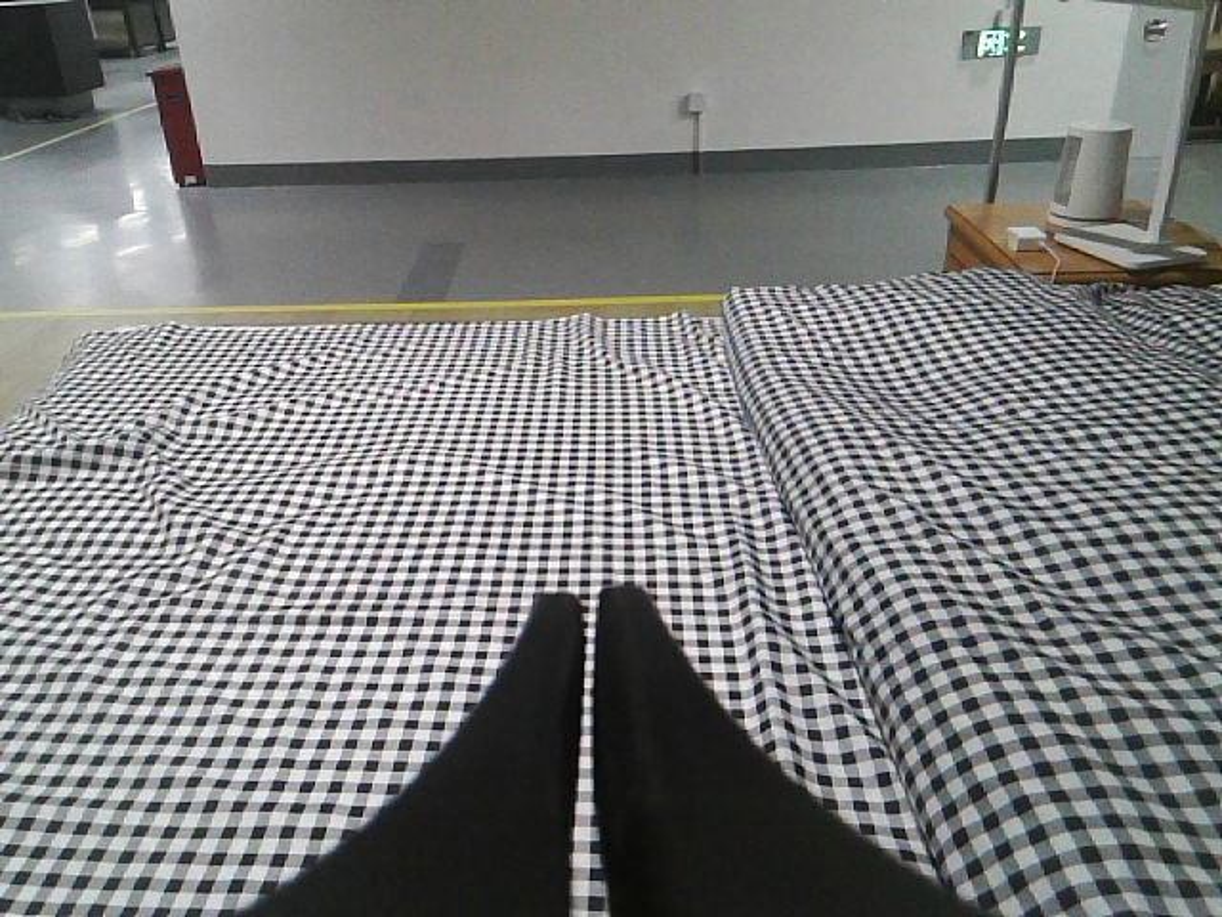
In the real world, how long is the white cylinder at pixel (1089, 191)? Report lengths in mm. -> The longest side of the white cylinder at pixel (1089, 191) is approximately 182mm.
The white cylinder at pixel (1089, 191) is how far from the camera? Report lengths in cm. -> The depth of the white cylinder at pixel (1089, 191) is 181.0cm.
